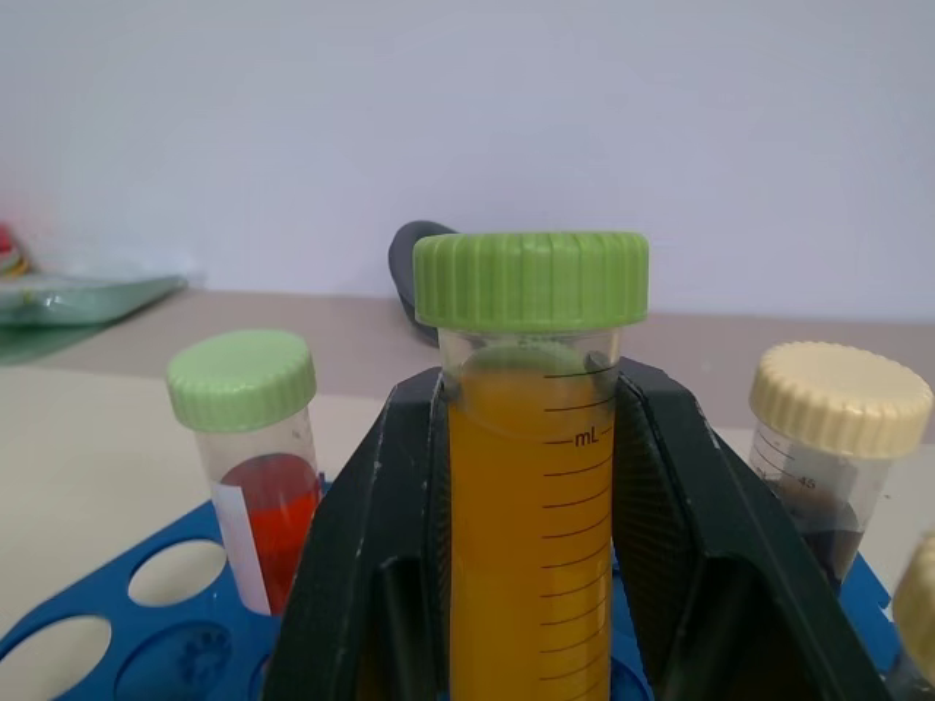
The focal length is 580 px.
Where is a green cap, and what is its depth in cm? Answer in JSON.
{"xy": [241, 380], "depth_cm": 13.6}
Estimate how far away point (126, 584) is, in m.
0.163
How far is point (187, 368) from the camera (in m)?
0.140
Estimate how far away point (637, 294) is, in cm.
7.8
